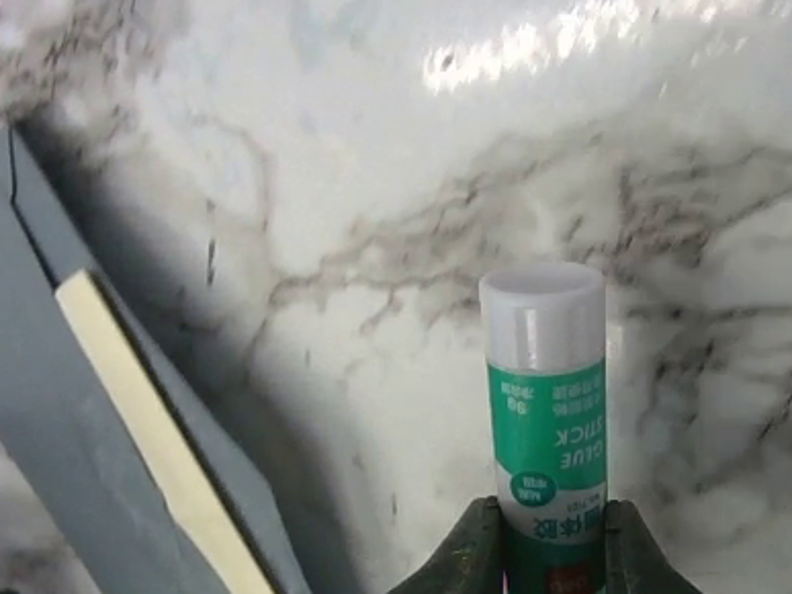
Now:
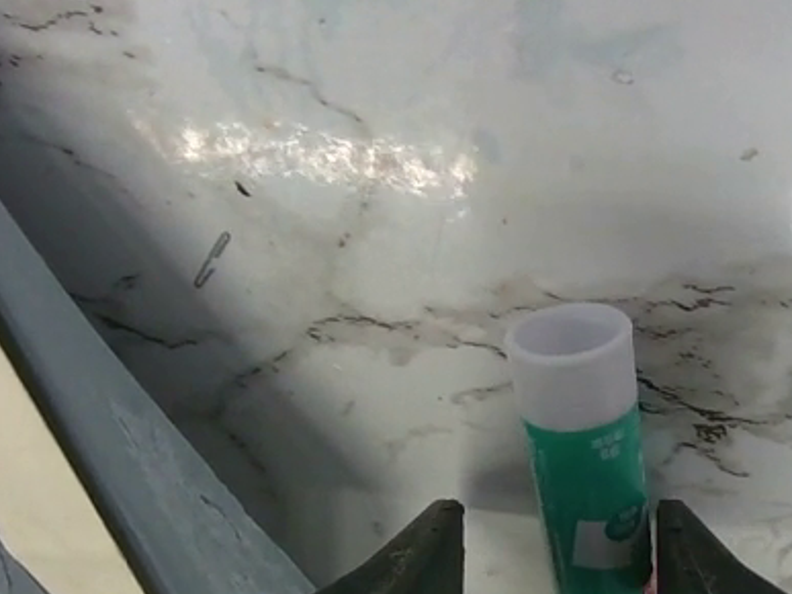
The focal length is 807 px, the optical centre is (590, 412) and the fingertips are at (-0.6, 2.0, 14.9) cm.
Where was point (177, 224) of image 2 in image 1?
[190, 243]
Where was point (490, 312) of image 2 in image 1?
[354, 250]
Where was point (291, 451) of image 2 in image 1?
[291, 402]
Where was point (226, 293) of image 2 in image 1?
[224, 285]
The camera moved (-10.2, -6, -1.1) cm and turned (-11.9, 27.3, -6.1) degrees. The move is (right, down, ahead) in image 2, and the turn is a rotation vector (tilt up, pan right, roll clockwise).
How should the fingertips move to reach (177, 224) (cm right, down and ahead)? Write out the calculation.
Match in image 1: (190, 243)
Lens distortion: small
With the camera's turn undone = (190, 243) rotated by (11.9, -27.3, 6.1) degrees = (-551, -196)
Shift in x = -551 - 177 = -728 px
Pixels from centre = -551 - 590 = -1141 px
Depth = (focal length · move right - pixels from centre · move ahead) / shift = (807 · (-10.2) - (-1141) · (-1.1)) / (-728) = (-8231.4 - 1255.1) / (-728) = -9486.5 / (-728) = 13.0 cm
Right of the camera = (x - centre x) · depth / focal length = (177 - 590) · 13.0 / 807 = -6.7 cm
Down from the camera = (y - centre y) · depth / focal length = (224 - 412) · 13.0 / 807 = -3.0 cm
From the fingertips = (right, down, depth) - fingertips = (-6.7, -3.0, 13.0) - (-0.6, 2.0, 14.9) = (-6.1, -5.0, -1.9) cm
Between the fingers? no
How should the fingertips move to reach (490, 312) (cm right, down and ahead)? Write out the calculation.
Match in image 1: (354, 250)
Lens distortion: small
With the camera's turn undone = (354, 250) rotated by (11.9, -27.3, 6.1) degrees = (-188, -90)
Shift in x = -188 - 490 = -678 px
Pixels from centre = -188 - 590 = -778 px
Depth = (focal length · move right - pixels from centre · move ahead) / shift = (807 · (-10.2) - (-778) · (-1.1)) / (-678) = (-8231.4 - 855.8) / (-678) = -9087.2 / (-678) = 13.4 cm
Right of the camera = (x - centre x) · depth / focal length = (490 - 590) · 13.4 / 807 = -1.7 cm
Down from the camera = (y - centre y) · depth / focal length = (312 - 412) · 13.4 / 807 = -1.7 cm
From the fingertips = (right, down, depth) - fingertips = (-1.7, -1.7, 13.4) - (-0.6, 2.0, 14.9) = (-1.1, -3.7, -1.5) cm
Between the fingers? no
